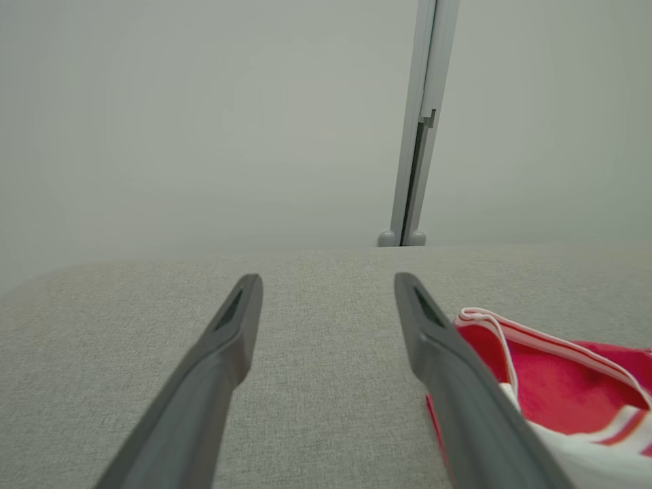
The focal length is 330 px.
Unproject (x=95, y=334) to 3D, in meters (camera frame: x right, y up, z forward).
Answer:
(-0.200, -0.078, 0.285)

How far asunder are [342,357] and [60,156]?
71.0cm

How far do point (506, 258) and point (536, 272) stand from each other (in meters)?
0.043

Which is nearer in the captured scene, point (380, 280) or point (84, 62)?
point (380, 280)

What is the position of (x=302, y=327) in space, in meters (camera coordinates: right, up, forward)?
(-0.020, -0.073, 0.289)

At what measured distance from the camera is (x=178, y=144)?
660mm

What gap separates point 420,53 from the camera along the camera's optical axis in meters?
0.621

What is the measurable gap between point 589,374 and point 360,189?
575mm

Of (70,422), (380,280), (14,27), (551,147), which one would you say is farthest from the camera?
(551,147)

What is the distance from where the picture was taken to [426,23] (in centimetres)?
60.0

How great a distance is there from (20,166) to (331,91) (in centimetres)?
62.7

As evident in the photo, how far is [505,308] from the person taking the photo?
311mm

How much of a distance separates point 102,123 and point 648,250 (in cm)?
93.0

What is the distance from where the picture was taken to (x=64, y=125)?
62.5 centimetres

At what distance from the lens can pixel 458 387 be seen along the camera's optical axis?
66mm

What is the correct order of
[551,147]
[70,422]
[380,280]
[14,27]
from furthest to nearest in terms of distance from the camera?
1. [551,147]
2. [14,27]
3. [380,280]
4. [70,422]

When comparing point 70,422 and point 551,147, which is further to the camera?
point 551,147

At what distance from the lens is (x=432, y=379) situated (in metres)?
0.075

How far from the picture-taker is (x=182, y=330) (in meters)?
0.286

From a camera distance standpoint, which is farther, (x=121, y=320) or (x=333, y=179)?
(x=333, y=179)

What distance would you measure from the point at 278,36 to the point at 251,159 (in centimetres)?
22.6

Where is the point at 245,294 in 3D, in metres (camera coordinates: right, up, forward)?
(-0.022, -0.014, 0.091)

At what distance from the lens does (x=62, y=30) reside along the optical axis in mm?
558
